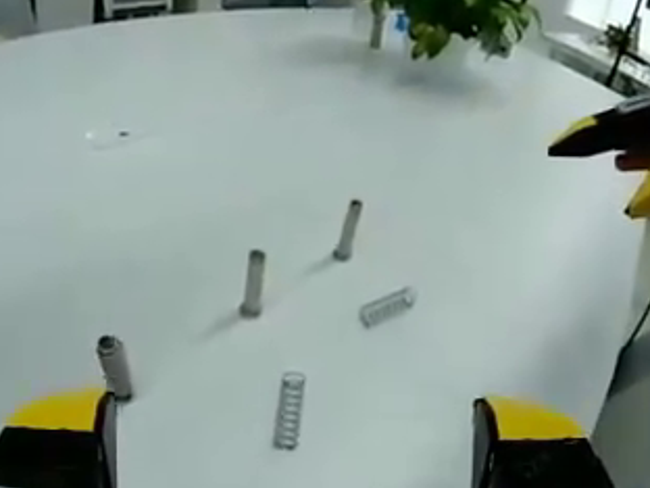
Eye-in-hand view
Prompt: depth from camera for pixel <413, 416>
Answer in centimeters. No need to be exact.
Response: about 28 centimeters

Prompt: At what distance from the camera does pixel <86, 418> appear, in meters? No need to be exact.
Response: about 0.08 meters

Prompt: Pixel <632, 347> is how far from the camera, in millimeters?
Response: about 354 millimeters

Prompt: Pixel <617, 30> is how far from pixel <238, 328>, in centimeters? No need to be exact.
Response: about 442 centimeters

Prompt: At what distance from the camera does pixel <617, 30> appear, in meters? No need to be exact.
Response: about 3.08 meters

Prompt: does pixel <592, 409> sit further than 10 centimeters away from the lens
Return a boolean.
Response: true

